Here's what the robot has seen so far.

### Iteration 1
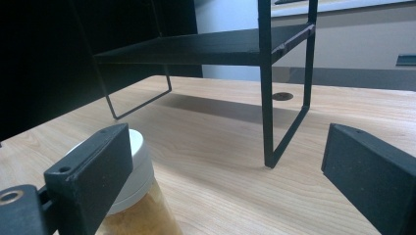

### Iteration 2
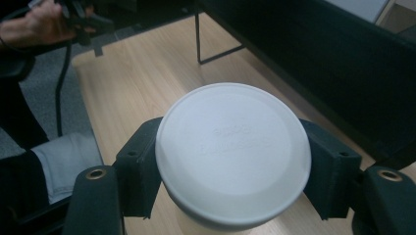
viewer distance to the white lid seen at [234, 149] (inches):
3
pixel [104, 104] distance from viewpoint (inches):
21
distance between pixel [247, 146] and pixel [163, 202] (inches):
13
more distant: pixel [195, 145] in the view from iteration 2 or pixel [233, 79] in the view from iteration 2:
pixel [233, 79] in the view from iteration 2
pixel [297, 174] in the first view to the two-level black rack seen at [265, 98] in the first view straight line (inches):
5
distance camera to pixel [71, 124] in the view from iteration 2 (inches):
49
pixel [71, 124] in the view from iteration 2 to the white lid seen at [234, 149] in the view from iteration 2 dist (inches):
55
